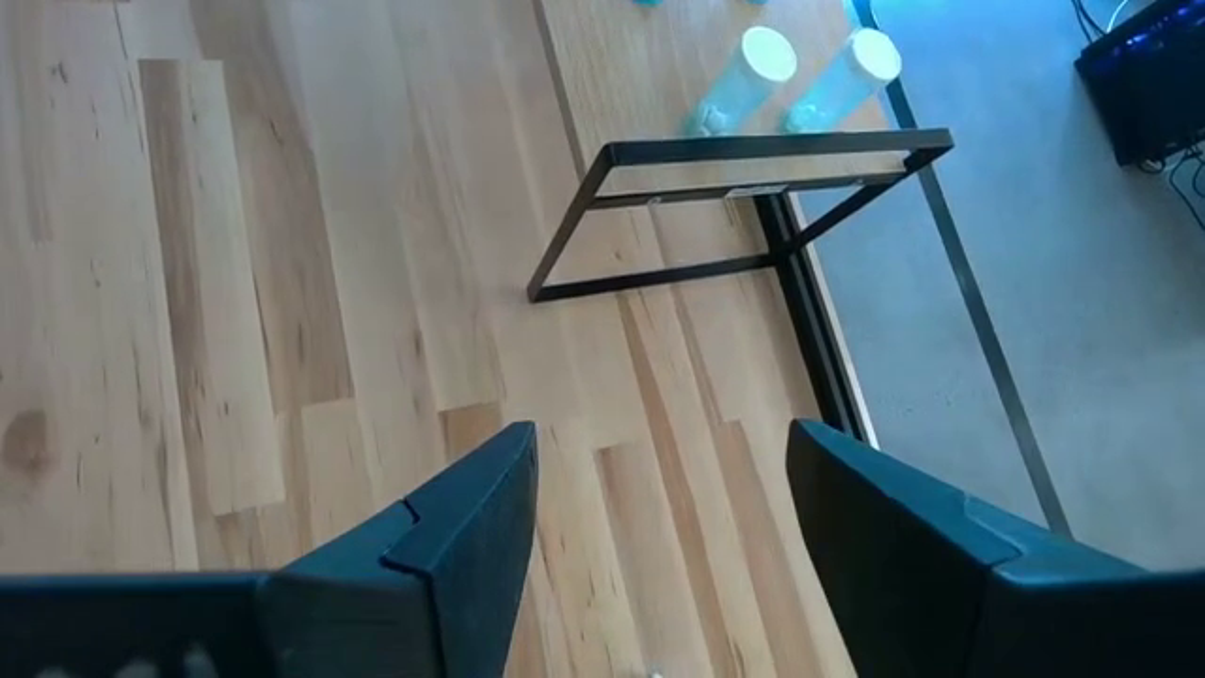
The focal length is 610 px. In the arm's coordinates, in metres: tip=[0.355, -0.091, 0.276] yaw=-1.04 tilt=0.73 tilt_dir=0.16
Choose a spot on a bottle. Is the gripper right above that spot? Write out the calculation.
Bottle: pixel (863, 66)
Where the gripper would land: (485, 508)
Error right in the image ≈ 0.129 m
Error up in the image ≈ 0.183 m
Image right, in the arm's axes = (cos(yaw), sin(yaw)) = (cos(-1.04), sin(-1.04)) = (0.506, -0.862)
Image up, in the arm's axes = (-sin(yaw), cos(yaw)) = (0.862, 0.506)
Move = error right * image right + error up * image up = 0.129 * (0.506, -0.862) + 0.183 * (0.862, 0.506) = (0.223, -0.019) m
Goal = tip + move = (0.355, -0.091) + (0.223, -0.019) = (0.578, -0.110) m
Distance to move = sqrt(0.223^2 + (-0.019)^2) = 0.224 m
Lined up (within 0.02 m)? 0.224 >= 0.02, so no
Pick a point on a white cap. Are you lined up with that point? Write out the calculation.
White cap: pixel (767, 53)
Where the gripper would land: (485, 508)
Error right in the image ≈ 0.078 m
Error up in the image ≈ 0.173 m
Image right, in the arm's axes = (cos(yaw), sin(yaw)) = (cos(-1.04), sin(-1.04)) = (0.506, -0.862)
Image up, in the arm's axes = (-sin(yaw), cos(yaw)) = (0.862, 0.506)
Move = error right * image right + error up * image up = 0.078 * (0.506, -0.862) + 0.173 * (0.862, 0.506) = (0.189, 0.020) m
Goal = tip + move = (0.355, -0.091) + (0.189, 0.020) = (0.544, -0.071) m
Distance to move = sqrt(0.189^2 + 0.020^2) = 0.190 m
Lined up (within 0.02 m)? 0.190 >= 0.02, so no
